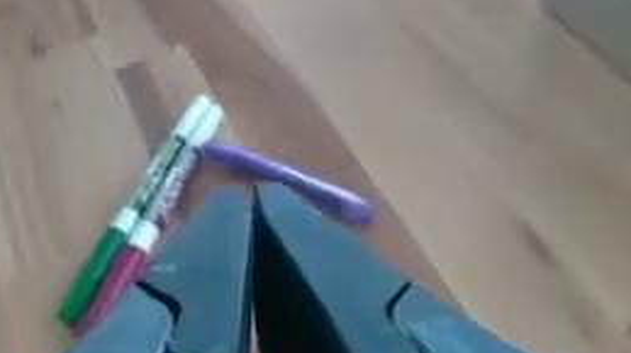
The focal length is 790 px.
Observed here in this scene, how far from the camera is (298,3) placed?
461 mm

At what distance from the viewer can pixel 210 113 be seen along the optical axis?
40.3 cm

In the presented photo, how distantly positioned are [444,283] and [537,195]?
0.191ft

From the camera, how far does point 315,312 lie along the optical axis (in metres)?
0.075

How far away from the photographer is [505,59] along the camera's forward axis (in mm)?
409

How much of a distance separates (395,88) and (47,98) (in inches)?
7.64

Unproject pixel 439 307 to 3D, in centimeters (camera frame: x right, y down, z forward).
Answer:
(1.1, 1.1, 7.6)

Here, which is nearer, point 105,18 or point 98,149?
point 98,149

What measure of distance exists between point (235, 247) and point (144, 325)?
0.019m

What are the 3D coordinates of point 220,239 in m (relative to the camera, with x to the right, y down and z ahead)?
(-0.010, 0.007, 0.086)

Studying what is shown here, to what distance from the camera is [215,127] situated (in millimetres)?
401

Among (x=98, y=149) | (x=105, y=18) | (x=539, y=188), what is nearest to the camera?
(x=539, y=188)

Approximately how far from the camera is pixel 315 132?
39.4 centimetres

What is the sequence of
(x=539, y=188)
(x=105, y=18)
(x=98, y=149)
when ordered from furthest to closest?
(x=105, y=18) → (x=98, y=149) → (x=539, y=188)

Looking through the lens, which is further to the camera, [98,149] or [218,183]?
[98,149]

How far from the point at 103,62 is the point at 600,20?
26.2cm

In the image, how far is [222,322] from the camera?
6.9 cm

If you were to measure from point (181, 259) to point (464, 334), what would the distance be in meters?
0.028

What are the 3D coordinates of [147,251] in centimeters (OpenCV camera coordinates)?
(-7.6, 3.4, 35.5)

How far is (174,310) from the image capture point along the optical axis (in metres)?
0.070

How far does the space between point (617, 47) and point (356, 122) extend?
0.122 metres

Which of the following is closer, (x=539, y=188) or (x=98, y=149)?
(x=539, y=188)

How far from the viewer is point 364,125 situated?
1.291ft
